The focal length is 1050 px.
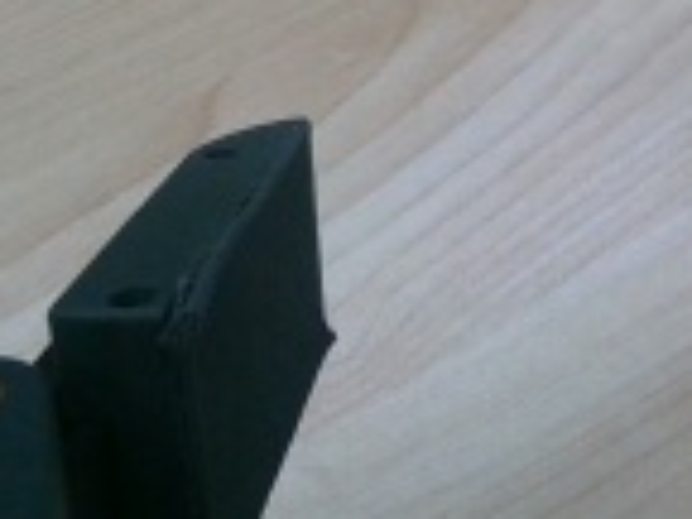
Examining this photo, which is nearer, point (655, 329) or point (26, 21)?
point (655, 329)

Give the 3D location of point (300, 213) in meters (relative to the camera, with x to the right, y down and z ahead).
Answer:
(-0.004, -0.005, 0.104)

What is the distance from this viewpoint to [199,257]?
0.275 feet

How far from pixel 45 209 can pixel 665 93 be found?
130 millimetres

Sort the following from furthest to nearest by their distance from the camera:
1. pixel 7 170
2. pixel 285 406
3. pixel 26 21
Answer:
pixel 26 21
pixel 7 170
pixel 285 406

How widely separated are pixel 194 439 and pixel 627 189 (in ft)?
0.470

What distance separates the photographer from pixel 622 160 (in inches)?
8.14

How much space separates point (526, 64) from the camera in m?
0.224

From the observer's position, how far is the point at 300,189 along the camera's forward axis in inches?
4.11

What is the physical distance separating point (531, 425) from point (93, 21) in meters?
0.142

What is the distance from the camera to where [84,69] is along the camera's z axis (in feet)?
0.804

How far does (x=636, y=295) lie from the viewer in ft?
0.625

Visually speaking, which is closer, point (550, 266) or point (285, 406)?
point (285, 406)

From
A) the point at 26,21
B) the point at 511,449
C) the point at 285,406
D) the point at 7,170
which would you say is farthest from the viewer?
the point at 26,21

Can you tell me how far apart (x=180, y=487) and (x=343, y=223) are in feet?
0.439

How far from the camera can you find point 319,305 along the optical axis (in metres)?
0.114

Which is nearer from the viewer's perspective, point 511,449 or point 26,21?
point 511,449

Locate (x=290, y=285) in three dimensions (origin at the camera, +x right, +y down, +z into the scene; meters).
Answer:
(-0.005, 0.002, 0.100)

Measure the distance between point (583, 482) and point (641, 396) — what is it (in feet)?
0.061

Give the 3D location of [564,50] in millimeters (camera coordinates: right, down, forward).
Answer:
(48, -46, 225)

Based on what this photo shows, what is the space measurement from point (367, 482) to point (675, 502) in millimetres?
52

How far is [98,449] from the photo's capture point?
0.080m

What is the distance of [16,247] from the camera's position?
8.73 inches
